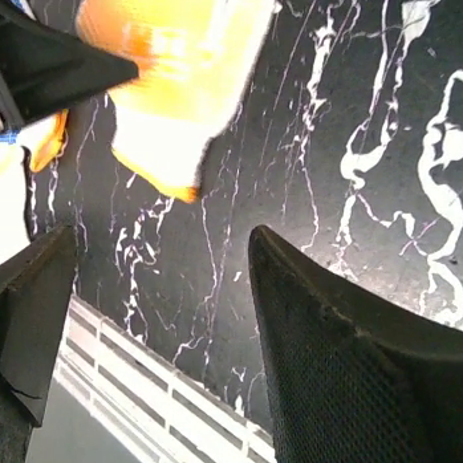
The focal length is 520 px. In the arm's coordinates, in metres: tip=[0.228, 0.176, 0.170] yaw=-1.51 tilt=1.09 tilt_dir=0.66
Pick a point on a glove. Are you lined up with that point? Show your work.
Glove: at (190, 43)
Where the gripper would land if it went straight down: (397, 200)
Gap right in the picture ~ -0.129 m
Gap up in the picture ~ 0.092 m
Picture right, in the arm's axes = (cos(yaw), sin(yaw)) = (cos(-1.51), sin(-1.51)) = (0.061, -0.998)
Picture up, in the arm's axes = (-sin(yaw), cos(yaw)) = (0.998, 0.061)
Move = gap right * picture right + gap up * picture up = -0.129 * (0.061, -0.998) + 0.092 * (0.998, 0.061) = (0.084, 0.134) m
Goal = tip + move = (0.228, 0.176) + (0.084, 0.134) = (0.312, 0.310) m
Length of the move = sqrt(0.084**2 + 0.134**2) = 0.158 m
Lined up (within 0.02 m)? 0.158 >= 0.02, so no
